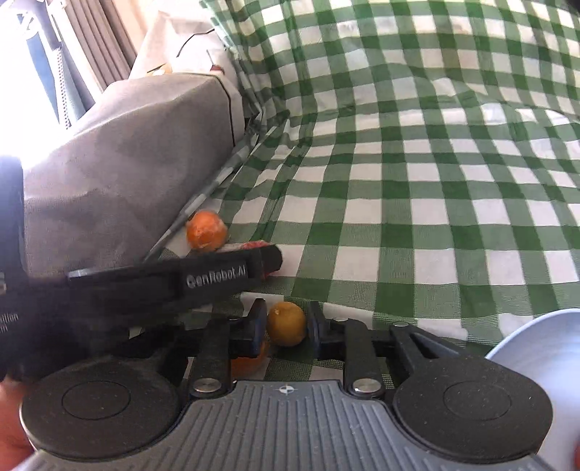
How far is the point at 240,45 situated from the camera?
1.150 ft

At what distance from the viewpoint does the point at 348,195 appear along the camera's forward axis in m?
0.250

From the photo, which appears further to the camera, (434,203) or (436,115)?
(436,115)

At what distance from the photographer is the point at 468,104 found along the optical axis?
267 mm

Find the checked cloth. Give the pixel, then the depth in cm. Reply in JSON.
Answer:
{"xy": [416, 163], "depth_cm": 25.5}

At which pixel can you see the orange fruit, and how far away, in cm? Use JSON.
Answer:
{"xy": [205, 230], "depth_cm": 23.6}

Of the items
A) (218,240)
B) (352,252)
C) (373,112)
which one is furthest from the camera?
(373,112)

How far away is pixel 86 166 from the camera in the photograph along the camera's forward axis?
0.179 meters

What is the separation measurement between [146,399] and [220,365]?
23 millimetres

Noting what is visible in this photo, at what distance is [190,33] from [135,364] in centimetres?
55.7

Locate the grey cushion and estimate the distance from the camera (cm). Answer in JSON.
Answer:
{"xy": [127, 174], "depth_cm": 20.8}

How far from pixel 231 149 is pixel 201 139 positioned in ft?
0.218

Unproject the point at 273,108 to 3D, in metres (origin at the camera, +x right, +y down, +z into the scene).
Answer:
(-0.023, -0.215, 0.396)

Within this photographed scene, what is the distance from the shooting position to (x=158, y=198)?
241 mm

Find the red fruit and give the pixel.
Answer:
(253,245)

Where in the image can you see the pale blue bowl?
[544,355]

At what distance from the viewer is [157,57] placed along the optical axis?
16.12 inches

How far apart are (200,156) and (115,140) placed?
0.111 meters

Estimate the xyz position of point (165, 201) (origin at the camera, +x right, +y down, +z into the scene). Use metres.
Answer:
(-0.122, -0.042, 0.251)

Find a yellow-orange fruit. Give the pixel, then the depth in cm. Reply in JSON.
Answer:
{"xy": [286, 323], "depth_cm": 15.0}

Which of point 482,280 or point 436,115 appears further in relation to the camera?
point 436,115

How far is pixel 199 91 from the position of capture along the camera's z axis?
265 mm

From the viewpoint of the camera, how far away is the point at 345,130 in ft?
1.096
